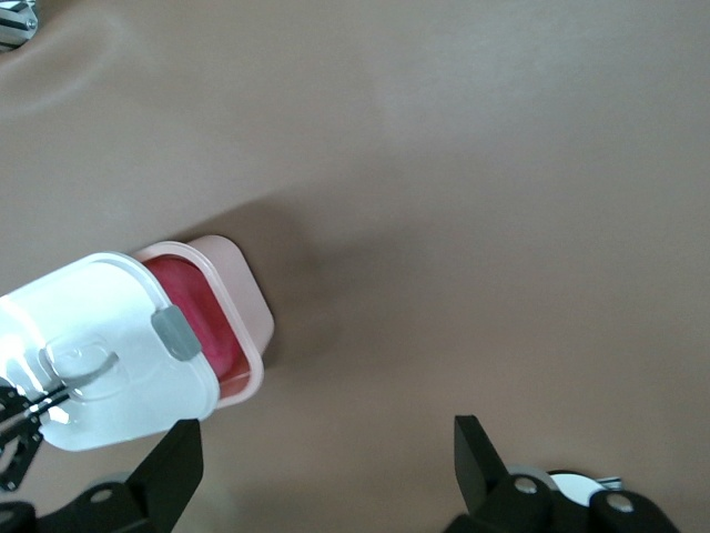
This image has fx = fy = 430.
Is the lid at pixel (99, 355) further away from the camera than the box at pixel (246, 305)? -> no
